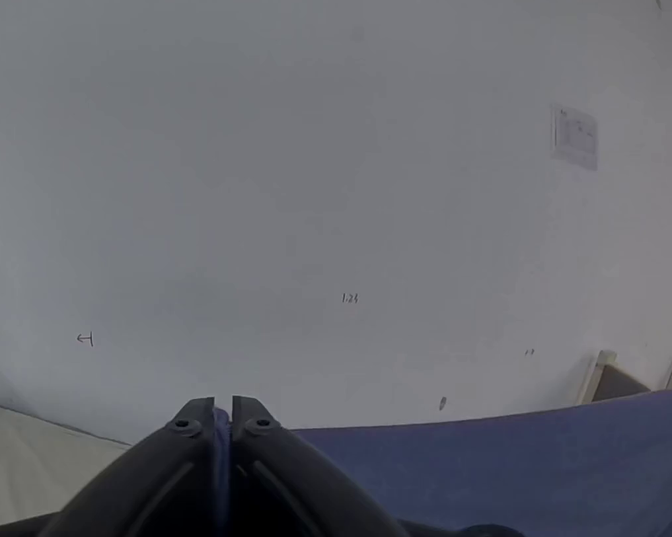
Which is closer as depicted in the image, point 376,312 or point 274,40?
point 274,40

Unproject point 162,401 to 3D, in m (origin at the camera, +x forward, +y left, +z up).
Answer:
(0.868, 0.427, -0.359)

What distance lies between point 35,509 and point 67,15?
3.823 ft

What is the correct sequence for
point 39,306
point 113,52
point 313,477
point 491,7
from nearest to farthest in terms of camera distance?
1. point 313,477
2. point 113,52
3. point 39,306
4. point 491,7

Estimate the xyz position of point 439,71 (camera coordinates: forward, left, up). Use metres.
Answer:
(0.852, -0.285, 0.473)

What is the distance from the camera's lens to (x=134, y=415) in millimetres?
860

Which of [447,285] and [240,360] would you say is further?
[447,285]

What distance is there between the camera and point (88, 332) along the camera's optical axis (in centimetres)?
79.2

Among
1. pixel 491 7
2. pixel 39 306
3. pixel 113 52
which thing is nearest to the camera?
pixel 113 52

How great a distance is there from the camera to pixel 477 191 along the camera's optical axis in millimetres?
934

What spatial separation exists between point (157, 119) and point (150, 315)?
470 millimetres

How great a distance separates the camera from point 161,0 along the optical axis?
0.668m

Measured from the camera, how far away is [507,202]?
96.0 centimetres

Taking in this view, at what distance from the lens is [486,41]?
2.841 ft

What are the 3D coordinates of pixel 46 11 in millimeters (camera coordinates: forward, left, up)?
(594, 684, 665)

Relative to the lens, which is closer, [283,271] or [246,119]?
[246,119]

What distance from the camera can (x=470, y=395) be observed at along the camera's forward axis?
41.75 inches

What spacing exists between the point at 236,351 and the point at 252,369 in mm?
62

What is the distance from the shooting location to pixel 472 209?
0.940 m

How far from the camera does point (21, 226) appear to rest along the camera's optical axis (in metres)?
0.700

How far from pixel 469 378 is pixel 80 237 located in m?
1.106

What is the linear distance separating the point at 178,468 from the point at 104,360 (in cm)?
94.0

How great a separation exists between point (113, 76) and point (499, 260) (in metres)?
1.083
